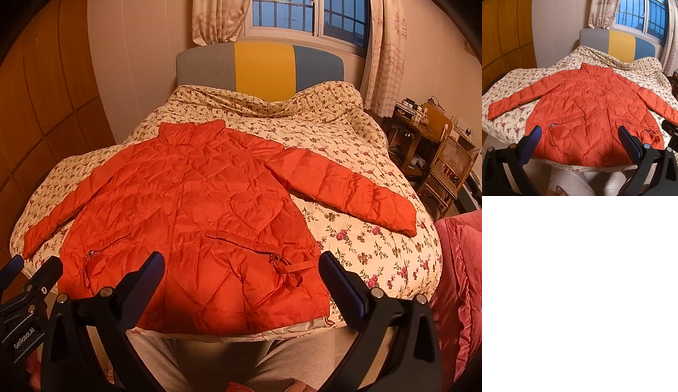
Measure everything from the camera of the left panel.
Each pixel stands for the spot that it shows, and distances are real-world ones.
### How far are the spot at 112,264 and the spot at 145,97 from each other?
approximately 164.3 centimetres

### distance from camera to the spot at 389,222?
approximately 33.3 centimetres

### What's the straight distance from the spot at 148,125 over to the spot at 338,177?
approximately 85.5 centimetres

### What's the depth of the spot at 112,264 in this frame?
approximately 25.5 centimetres

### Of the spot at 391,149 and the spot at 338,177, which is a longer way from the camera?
the spot at 391,149

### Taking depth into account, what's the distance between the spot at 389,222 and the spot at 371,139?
approximately 72.9 centimetres

